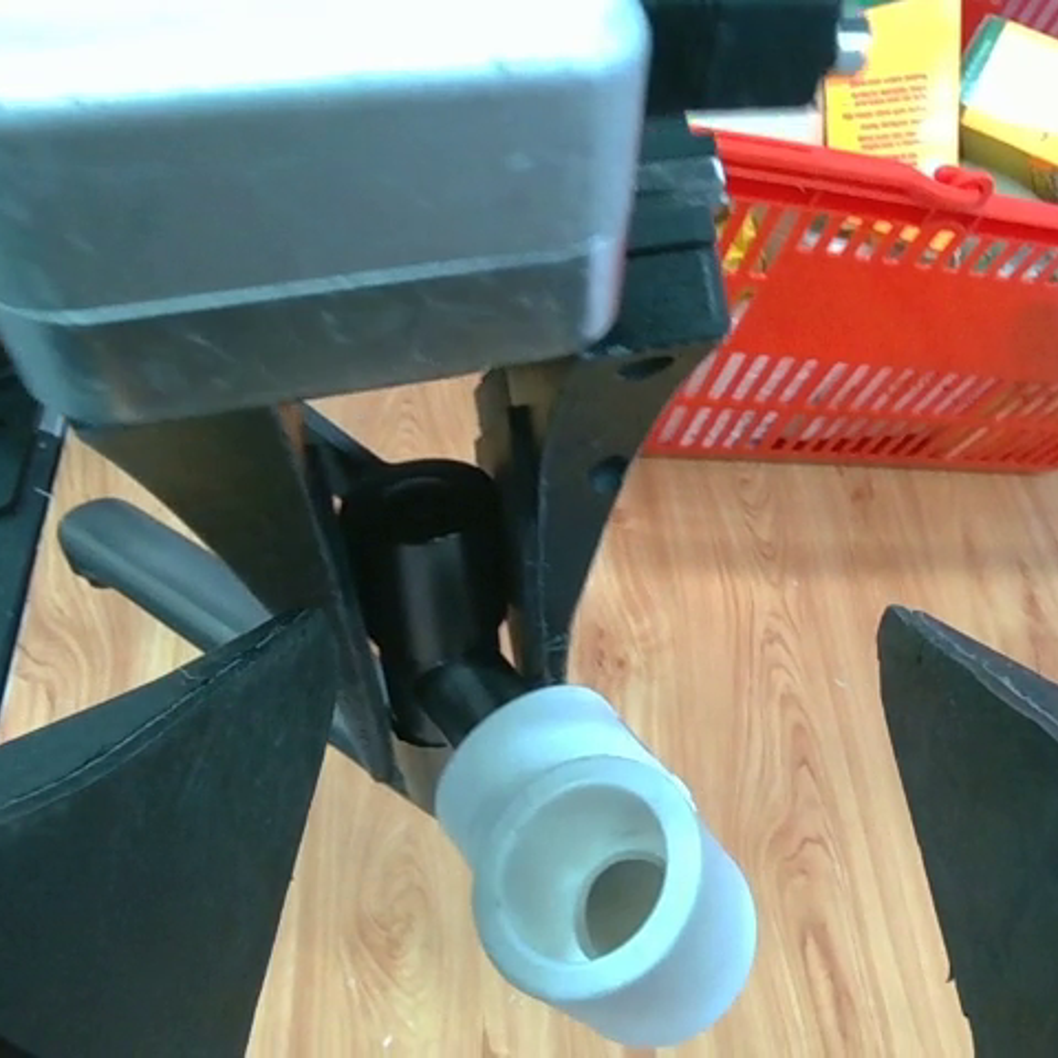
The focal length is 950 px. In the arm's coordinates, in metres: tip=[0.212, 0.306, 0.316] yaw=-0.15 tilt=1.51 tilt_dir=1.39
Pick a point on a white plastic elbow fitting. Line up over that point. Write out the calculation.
White plastic elbow fitting: at (609, 891)
Where the gripper would land: (356, 981)
Error right in the image ~ 0.010 m
Error up in the image ~ -0.033 m, after correcting for the viewing angle (in raw pixels, the point is above the landing spot)
Image right, in the arm's axes = (cos(yaw), sin(yaw)) = (cos(-0.15), sin(-0.15)) = (0.989, -0.149)
Image up, in the arm's axes = (-sin(yaw), cos(yaw)) = (0.149, 0.989)
Move = error right * image right + error up * image up = 0.010 * (0.989, -0.149) + (-0.033) * (0.149, 0.989) = (0.005, -0.034) m
New position = tip + move = (0.212, 0.306) + (0.005, -0.034) = (0.217, 0.272) m
Distance to move = sqrt(0.005**2 + (-0.034)**2) = 0.034 m
Lined up before moving (within 0.02 m)? 0.034 >= 0.02, so no
